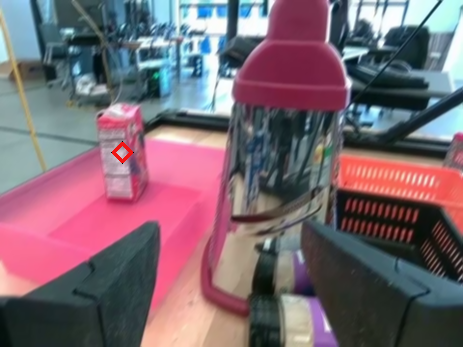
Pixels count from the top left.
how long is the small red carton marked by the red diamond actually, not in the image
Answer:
Looks like 13.3 cm.
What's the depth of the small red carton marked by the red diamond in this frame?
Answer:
Somewhere near 38.9 cm.
